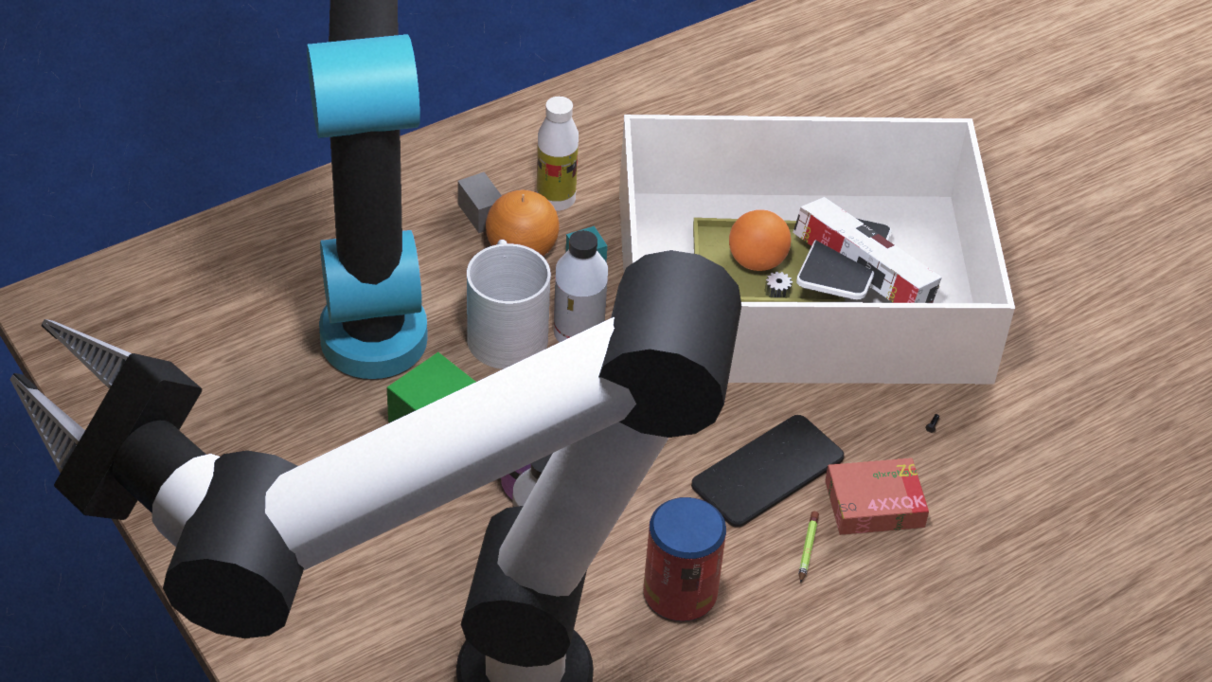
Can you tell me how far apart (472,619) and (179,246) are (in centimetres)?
74.1

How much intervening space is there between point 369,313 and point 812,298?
0.507m

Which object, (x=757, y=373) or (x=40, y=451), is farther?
(x=40, y=451)

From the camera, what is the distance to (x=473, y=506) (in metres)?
2.162

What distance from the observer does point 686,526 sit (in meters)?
2.017

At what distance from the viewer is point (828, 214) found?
2.395 metres

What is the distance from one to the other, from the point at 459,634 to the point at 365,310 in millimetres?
369

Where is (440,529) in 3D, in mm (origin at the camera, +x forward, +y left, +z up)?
(2139, 167, -191)

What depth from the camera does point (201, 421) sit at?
2.222 metres

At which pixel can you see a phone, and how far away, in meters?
(767, 470), 2.201 meters

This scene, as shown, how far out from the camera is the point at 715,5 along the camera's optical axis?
12.573 ft

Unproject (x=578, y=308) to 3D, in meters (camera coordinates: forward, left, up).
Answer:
(2.268, 0.030, 0.035)

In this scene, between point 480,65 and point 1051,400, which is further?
point 480,65

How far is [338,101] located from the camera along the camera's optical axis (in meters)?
1.969

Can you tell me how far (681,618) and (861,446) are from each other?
1.005 feet

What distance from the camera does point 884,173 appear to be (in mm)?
2475

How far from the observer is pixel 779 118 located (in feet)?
7.906
